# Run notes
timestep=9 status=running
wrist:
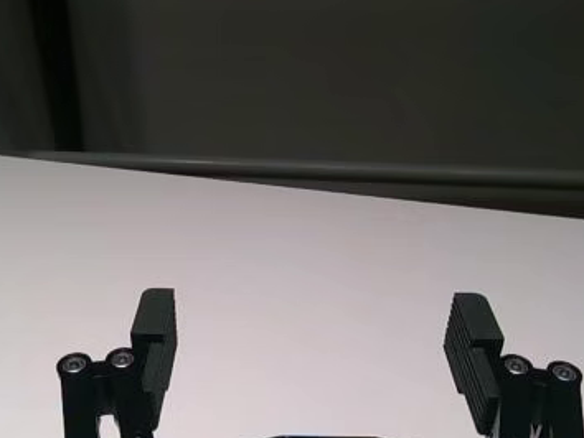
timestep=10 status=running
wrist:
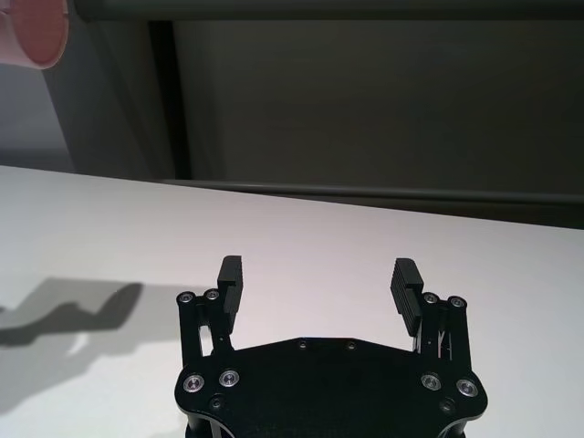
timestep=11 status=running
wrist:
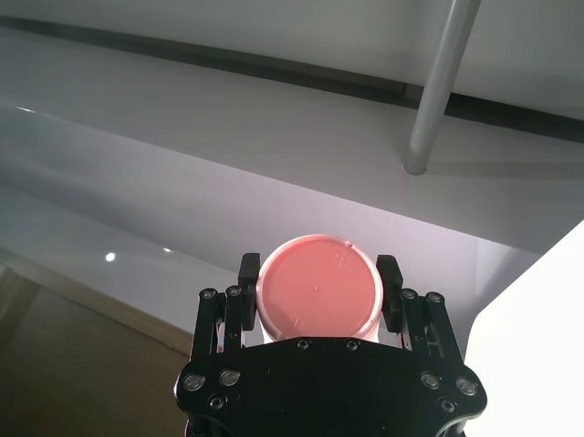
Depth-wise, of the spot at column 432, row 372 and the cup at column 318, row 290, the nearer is the spot at column 432, row 372.
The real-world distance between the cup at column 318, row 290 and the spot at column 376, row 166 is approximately 68.3 cm.
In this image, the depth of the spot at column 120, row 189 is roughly 110.0 cm.
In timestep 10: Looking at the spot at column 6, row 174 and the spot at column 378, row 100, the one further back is the spot at column 378, row 100.
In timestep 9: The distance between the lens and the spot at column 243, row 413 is 28.4 cm.
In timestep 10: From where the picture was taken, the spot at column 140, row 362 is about 25.6 cm away.
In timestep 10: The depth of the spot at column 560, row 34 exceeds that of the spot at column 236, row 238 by 34.2 cm.
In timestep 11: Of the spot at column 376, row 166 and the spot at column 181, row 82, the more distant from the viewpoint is the spot at column 181, row 82.
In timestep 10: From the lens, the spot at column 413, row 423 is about 9.5 cm away.
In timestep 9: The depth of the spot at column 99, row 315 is 34.3 cm.
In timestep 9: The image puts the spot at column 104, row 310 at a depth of 34.5 cm.
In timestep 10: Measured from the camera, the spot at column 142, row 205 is 46.1 cm away.
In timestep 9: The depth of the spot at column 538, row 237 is 41.3 cm.
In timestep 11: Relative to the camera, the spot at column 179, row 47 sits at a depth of 114.1 cm.
